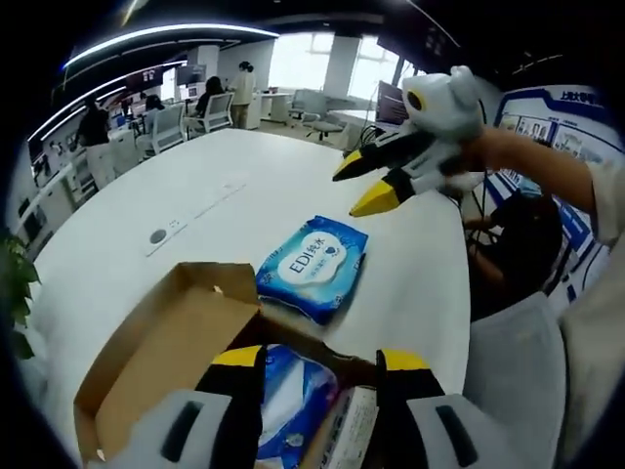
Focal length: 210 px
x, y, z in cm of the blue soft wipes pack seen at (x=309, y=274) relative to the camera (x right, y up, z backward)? [-1.7, -2.5, -26.0]
